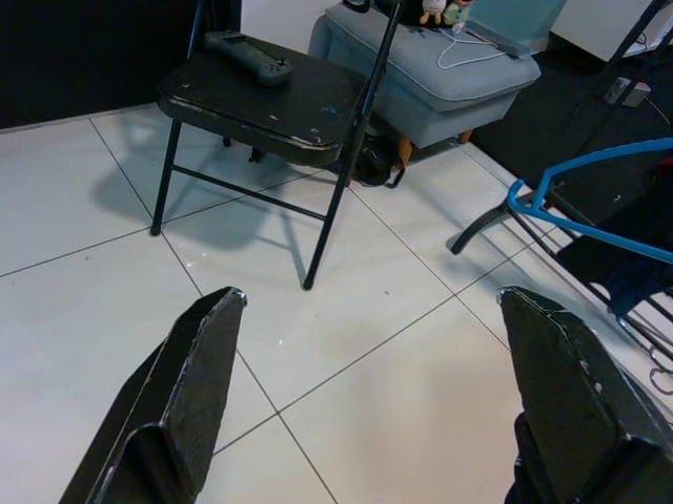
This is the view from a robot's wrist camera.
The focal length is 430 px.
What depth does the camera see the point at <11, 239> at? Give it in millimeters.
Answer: 940
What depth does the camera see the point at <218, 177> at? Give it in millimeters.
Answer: 1208
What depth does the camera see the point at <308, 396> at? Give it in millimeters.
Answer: 883
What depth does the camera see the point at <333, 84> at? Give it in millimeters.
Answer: 943
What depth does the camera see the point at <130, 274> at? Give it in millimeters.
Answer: 953
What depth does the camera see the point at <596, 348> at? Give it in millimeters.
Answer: 79
